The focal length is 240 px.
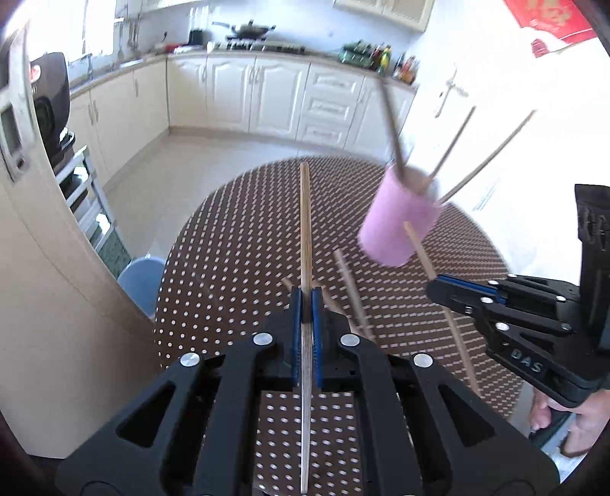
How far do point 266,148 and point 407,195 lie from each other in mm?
1706

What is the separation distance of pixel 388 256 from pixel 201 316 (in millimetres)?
220

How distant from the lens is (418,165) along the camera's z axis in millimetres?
817

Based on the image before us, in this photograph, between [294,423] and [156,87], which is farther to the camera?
[156,87]

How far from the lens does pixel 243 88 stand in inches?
58.72

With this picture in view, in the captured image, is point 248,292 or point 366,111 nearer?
point 248,292

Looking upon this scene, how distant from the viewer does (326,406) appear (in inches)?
6.55

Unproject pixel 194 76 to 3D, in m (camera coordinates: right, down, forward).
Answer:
(-0.884, -1.246, 1.394)

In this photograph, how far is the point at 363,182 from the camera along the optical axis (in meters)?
0.405

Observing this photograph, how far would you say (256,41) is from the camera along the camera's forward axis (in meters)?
1.352

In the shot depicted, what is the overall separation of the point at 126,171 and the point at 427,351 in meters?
1.900

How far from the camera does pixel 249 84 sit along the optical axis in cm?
146.5

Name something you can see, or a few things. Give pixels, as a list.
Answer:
- chopstick (305, 229)

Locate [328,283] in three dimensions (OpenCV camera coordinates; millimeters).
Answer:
(24, 53, 256)

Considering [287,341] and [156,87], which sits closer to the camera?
[287,341]

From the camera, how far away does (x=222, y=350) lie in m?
0.185

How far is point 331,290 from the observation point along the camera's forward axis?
0.251m

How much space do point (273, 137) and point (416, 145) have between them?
1296 mm
